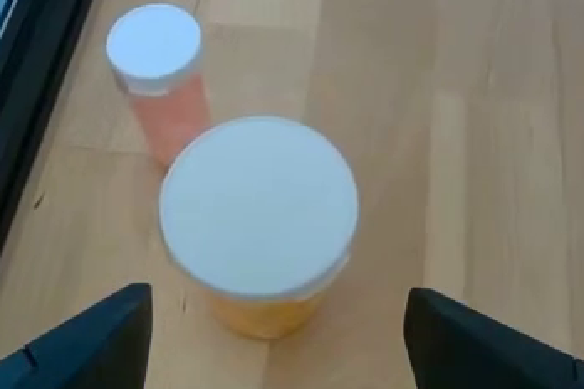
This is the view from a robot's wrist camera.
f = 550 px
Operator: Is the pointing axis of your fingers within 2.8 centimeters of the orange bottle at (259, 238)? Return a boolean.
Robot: true
